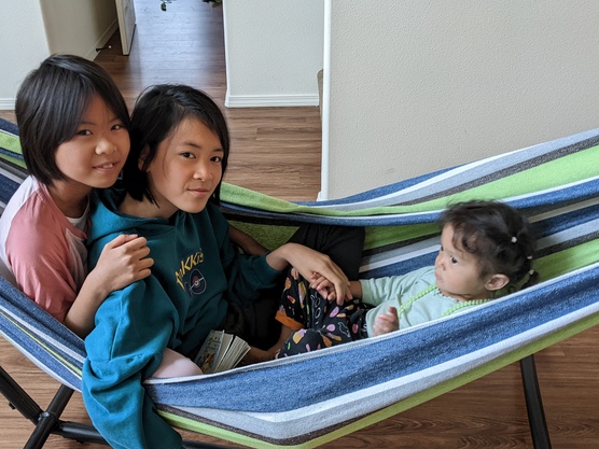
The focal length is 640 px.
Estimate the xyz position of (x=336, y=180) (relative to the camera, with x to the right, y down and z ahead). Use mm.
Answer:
(116, -140, 2048)

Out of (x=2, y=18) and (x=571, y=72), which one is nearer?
(x=571, y=72)

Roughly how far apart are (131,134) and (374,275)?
22.1 inches

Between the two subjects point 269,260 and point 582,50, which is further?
point 582,50

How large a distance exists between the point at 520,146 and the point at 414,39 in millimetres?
467

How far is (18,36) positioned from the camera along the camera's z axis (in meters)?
2.79

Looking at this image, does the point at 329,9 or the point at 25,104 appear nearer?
the point at 25,104

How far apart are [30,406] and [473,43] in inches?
56.1

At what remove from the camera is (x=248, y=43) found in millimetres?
2880

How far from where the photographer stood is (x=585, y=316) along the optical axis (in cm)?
88

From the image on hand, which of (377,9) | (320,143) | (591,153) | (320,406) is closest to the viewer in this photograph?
(320,406)

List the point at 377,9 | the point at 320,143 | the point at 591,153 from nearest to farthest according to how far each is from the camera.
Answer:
the point at 591,153, the point at 377,9, the point at 320,143

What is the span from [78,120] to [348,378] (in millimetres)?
530

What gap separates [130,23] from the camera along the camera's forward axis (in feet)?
13.0

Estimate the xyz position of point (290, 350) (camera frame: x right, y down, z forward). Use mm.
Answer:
(-16, 218, 1103)

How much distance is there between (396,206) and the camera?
1.25m

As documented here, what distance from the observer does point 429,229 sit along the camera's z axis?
4.11 ft

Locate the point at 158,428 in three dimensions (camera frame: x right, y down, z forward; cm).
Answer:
(-20, 29, 88)

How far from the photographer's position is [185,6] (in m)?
4.68

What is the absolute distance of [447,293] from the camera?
1.18 meters

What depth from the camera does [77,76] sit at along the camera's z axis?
0.91 m

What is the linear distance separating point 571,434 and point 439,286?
19.5 inches

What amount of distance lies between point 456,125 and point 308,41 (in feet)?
3.86
